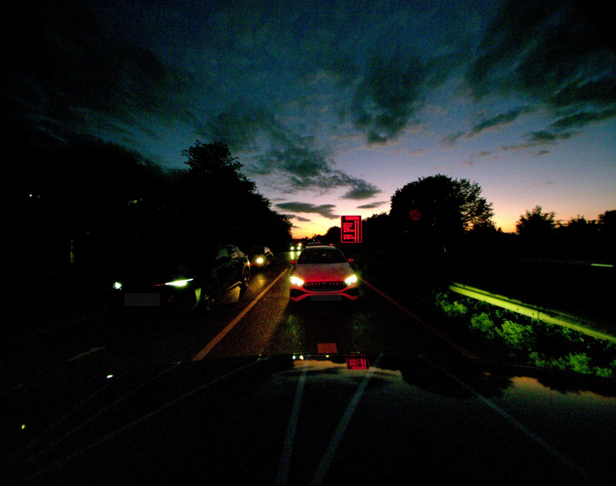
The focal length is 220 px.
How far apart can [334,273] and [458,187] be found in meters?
31.2

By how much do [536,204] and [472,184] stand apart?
8868 millimetres

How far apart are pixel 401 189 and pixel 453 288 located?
122 ft

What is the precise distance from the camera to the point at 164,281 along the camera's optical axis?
452 centimetres

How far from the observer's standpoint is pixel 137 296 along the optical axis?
4.07m

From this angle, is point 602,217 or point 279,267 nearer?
point 279,267

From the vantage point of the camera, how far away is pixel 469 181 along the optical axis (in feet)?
97.4

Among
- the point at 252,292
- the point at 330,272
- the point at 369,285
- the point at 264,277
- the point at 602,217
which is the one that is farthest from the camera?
the point at 602,217

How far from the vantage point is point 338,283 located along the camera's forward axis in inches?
200

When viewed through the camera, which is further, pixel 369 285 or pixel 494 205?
pixel 494 205

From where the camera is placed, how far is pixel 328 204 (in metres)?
25.9

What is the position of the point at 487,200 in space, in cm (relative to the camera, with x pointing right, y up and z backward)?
(2453, 619, -2978)

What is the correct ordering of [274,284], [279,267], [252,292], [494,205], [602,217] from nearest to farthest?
[252,292] < [274,284] < [279,267] < [494,205] < [602,217]

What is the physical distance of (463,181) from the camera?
2946cm

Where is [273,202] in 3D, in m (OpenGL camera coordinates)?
(-10.11, 12.18, -61.82)

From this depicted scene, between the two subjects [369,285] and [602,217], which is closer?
[369,285]

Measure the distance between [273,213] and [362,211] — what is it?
40.6 meters

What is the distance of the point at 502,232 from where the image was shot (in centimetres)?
5954

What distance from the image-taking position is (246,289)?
25.5 feet

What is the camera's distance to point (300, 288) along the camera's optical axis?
510 centimetres

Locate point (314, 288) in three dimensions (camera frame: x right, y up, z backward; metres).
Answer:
(0.11, -0.97, -4.93)

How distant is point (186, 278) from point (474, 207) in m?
35.3

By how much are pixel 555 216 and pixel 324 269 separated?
3774 cm
